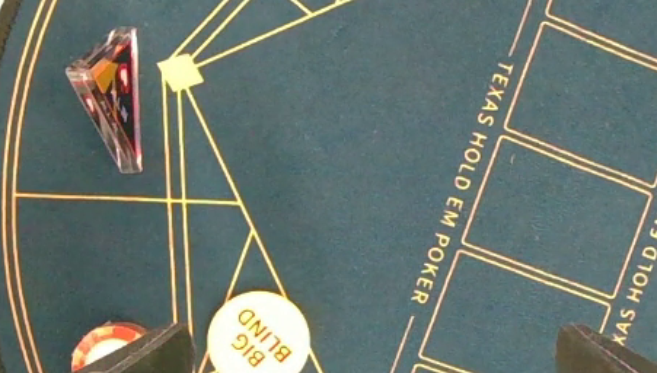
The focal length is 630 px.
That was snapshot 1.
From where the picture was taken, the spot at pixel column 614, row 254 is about 318 millimetres away.
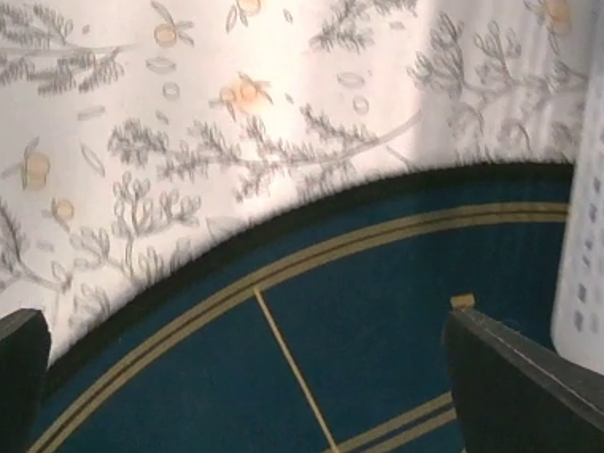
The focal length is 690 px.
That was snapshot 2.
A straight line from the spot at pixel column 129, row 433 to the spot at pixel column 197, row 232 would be 83 millimetres long.
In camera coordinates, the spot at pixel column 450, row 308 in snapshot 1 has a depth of 317 millimetres.
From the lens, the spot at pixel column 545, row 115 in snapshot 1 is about 323 millimetres away.
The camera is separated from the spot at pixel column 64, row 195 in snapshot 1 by 321 millimetres.
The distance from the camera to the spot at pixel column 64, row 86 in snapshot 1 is 323 millimetres.
